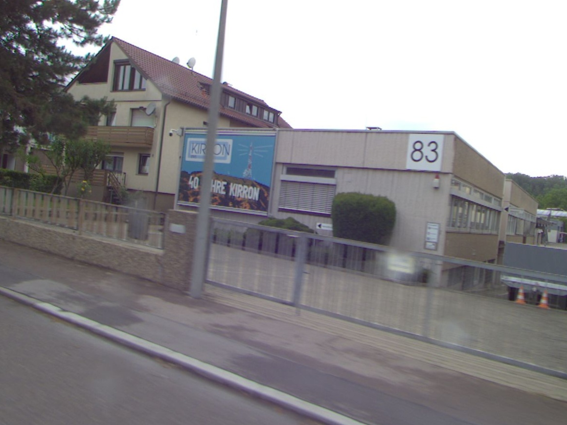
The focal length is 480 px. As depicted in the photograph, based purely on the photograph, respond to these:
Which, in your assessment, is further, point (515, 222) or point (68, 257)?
point (515, 222)

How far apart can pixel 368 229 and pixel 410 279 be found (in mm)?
10255

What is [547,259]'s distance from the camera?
15698mm

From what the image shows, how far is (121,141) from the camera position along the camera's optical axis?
2912 centimetres

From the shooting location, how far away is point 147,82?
28820mm

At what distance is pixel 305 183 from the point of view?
19013 mm

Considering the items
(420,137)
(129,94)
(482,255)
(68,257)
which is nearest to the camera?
(68,257)

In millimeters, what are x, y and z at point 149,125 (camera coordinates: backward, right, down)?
(-28996, -8021, -4993)

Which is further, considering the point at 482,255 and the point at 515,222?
the point at 515,222

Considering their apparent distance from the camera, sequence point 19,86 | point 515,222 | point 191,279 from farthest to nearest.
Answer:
point 515,222 → point 19,86 → point 191,279

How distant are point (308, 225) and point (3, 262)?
12.4m

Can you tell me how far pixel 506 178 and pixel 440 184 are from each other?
1243cm

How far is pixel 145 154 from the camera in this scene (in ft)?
95.3

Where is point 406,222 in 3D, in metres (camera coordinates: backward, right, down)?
(-16.81, 4.32, 0.34)

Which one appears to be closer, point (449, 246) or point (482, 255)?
point (449, 246)

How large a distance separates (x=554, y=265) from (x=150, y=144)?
2156 cm

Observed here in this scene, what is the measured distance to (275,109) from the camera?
3887cm

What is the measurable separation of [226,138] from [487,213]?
1288 centimetres

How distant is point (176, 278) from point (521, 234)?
34.3m

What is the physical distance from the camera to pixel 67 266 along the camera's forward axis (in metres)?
7.99

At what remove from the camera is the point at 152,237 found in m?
7.64

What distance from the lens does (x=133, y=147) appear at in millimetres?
29305

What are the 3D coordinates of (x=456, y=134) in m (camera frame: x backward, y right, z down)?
(-16.09, 5.81, -2.53)
